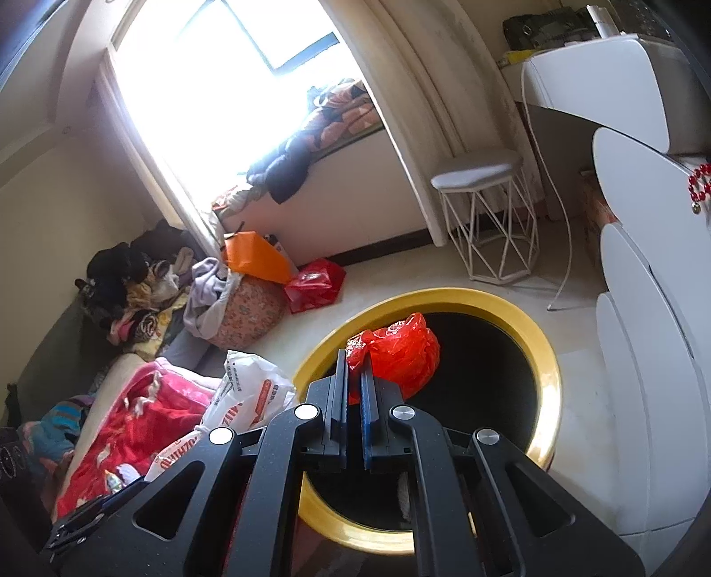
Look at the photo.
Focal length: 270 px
Operator: camera to the spot at pixel (217, 399) distance pls
Reply in plain English.
Robot: The camera sees the spot at pixel (217, 399) at a depth of 17.8 cm.
Operator: camera to the spot at pixel (480, 266) distance pls
Reply in plain English.
Robot: The camera sees the spot at pixel (480, 266) at a depth of 103.9 cm.
Operator: camera to the spot at pixel (150, 180) distance pls
Reply in plain English.
Robot: The camera sees the spot at pixel (150, 180) at a depth of 145.2 cm.
Operator: camera to the spot at pixel (286, 193) distance pls
Reply in plain English.
Robot: The camera sees the spot at pixel (286, 193) at a depth of 141.5 cm.
